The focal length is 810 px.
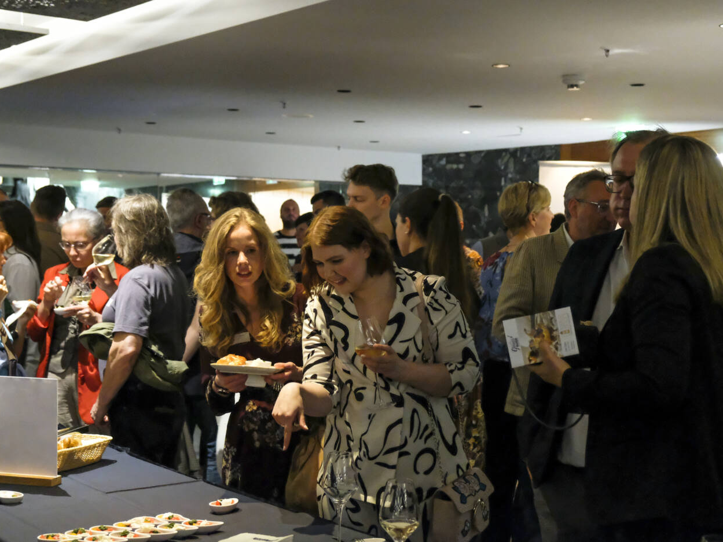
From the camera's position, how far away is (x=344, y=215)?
2221mm

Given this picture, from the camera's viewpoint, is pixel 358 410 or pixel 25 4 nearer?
pixel 358 410

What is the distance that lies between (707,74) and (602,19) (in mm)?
1879

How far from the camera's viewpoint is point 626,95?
23.0 ft

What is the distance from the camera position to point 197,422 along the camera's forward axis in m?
4.12

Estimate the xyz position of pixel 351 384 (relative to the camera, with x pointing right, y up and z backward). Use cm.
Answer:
(-3, -31, -220)

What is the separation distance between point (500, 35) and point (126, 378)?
10.1 ft

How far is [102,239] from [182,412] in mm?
893

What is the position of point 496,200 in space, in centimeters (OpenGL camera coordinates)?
(198, 104, -1183)

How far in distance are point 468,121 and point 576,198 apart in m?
6.21

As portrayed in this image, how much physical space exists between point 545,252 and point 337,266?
35.6 inches

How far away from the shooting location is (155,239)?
10.8 ft

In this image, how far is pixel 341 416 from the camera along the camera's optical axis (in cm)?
220

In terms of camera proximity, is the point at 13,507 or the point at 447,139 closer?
the point at 13,507

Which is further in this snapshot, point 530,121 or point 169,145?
point 169,145

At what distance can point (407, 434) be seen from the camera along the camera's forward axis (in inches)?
83.6

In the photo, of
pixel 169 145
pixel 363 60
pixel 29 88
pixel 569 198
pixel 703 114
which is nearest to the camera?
pixel 569 198

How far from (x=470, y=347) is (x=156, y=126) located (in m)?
7.92

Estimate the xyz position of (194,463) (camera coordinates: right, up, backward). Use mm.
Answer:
(-659, -760, -3196)

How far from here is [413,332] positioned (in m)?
2.18

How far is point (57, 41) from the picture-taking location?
6.10 m

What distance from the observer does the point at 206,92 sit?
7038 millimetres

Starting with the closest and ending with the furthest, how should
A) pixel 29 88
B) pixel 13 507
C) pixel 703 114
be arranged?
pixel 13 507
pixel 29 88
pixel 703 114
